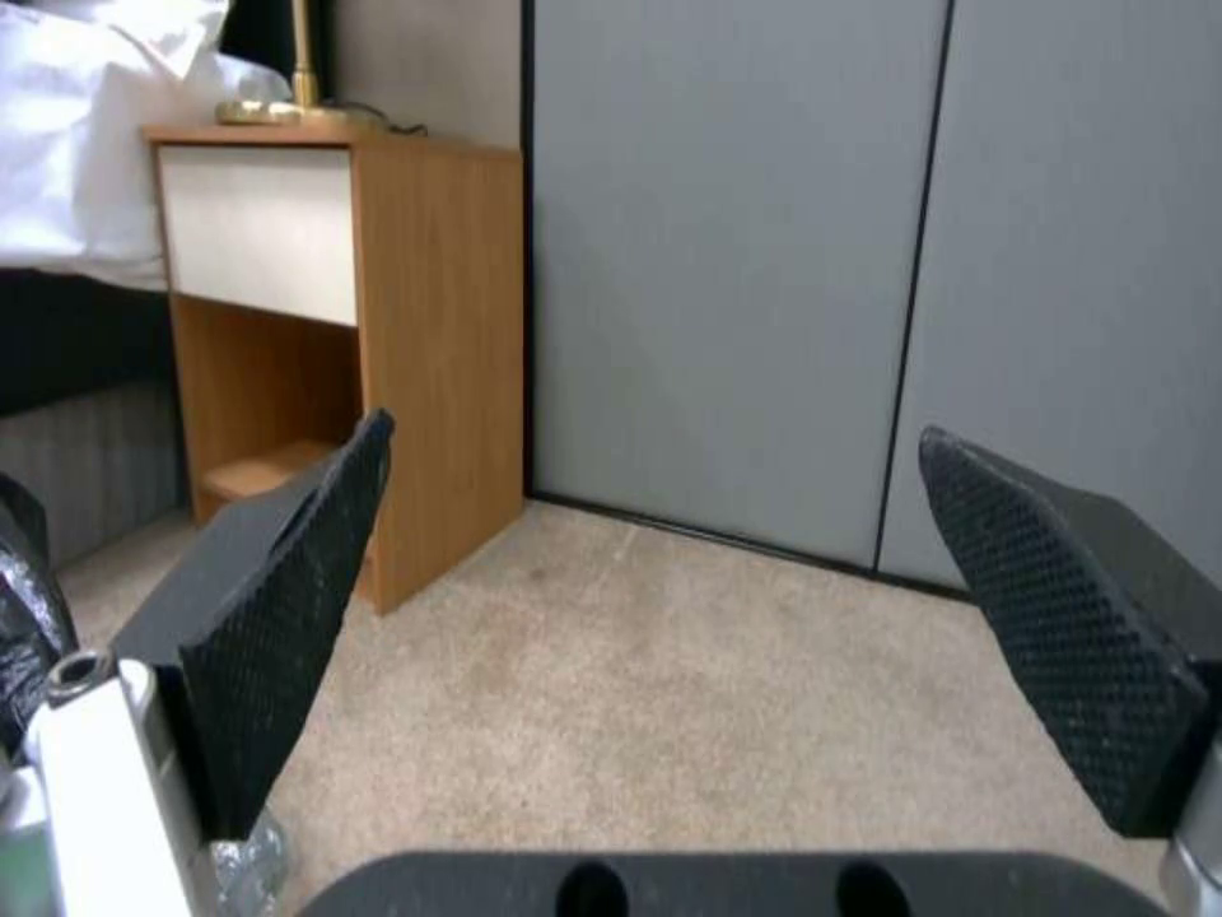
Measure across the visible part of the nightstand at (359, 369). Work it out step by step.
True size ≈ 49.0 cm
Edge pixels: (178, 369), (522, 369)
Size in the image = 522 - 178 = 344 px
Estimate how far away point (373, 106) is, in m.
1.024
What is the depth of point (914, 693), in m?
0.707
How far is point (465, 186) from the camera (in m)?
0.808
